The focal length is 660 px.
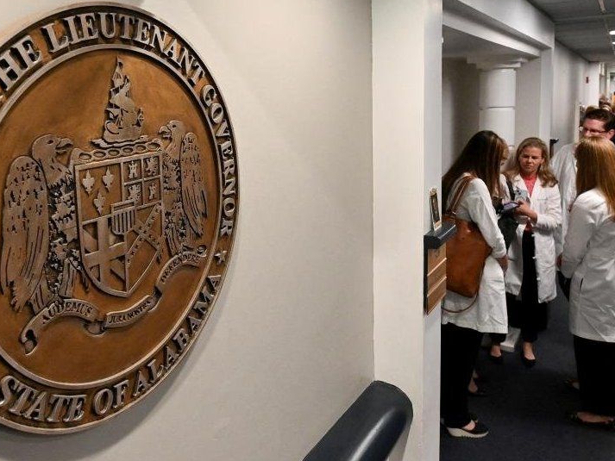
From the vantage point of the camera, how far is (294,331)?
5.93 feet

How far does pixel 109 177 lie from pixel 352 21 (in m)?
1.24

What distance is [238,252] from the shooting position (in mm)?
1524

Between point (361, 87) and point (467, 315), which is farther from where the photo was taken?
point (467, 315)

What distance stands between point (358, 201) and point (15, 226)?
4.58ft

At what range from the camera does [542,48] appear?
5924 millimetres

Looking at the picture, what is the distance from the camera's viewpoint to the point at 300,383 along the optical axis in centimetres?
187

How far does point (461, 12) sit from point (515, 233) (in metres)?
1.43

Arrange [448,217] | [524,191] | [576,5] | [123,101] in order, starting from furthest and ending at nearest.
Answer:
[576,5]
[524,191]
[448,217]
[123,101]

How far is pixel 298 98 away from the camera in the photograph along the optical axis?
1.75 meters

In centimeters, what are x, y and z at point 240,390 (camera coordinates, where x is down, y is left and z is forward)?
(38, 16, 155)

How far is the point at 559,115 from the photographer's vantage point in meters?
8.65

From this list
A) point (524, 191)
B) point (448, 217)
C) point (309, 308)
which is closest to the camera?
point (309, 308)

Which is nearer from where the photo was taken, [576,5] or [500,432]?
[500,432]

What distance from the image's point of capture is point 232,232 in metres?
1.45

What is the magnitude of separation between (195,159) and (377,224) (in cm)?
116

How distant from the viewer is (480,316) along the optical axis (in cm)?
337

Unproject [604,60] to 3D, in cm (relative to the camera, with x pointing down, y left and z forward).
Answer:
(-342, -598, 1313)

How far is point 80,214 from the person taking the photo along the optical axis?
1.05 metres

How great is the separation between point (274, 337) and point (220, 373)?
25 centimetres

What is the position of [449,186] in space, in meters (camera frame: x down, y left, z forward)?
(-0.23, -0.74, 3.39)

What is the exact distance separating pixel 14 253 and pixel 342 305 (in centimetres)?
131

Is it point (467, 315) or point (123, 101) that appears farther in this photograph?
point (467, 315)
